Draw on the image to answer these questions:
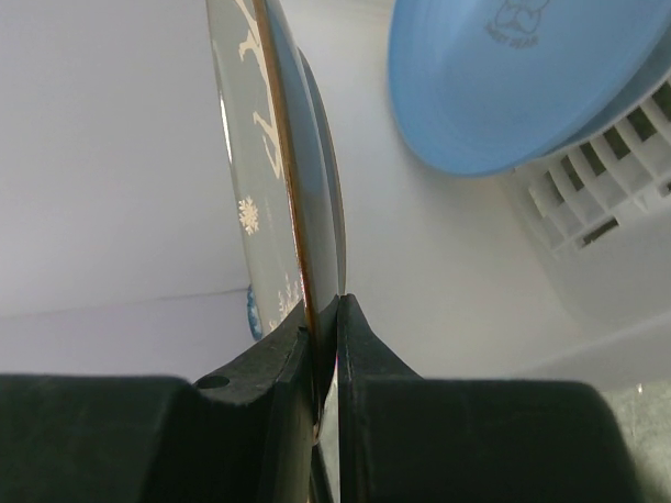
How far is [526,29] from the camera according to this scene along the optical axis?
221 mm

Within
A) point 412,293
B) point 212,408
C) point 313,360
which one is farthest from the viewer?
point 412,293

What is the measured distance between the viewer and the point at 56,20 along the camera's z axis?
0.419 meters

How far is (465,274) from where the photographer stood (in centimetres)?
25.6

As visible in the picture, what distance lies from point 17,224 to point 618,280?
30.69 inches

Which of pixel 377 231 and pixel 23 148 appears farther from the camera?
pixel 23 148

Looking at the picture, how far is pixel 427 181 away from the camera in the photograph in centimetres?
28.2

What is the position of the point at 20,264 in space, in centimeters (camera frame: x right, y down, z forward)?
(-55.3, 2.2, 76.1)

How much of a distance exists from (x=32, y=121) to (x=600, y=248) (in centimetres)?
59.7

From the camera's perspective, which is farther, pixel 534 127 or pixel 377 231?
pixel 377 231

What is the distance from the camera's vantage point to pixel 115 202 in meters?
0.689

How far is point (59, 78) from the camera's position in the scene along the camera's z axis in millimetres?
473

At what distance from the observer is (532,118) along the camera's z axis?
0.208 m

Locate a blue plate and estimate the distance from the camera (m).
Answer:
(512, 76), 0.226 m

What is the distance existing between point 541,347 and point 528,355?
11 mm

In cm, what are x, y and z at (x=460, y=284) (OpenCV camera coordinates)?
(7.3, 2.0, 25.1)

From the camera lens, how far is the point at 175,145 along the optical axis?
0.617m

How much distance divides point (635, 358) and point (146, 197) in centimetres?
67.8
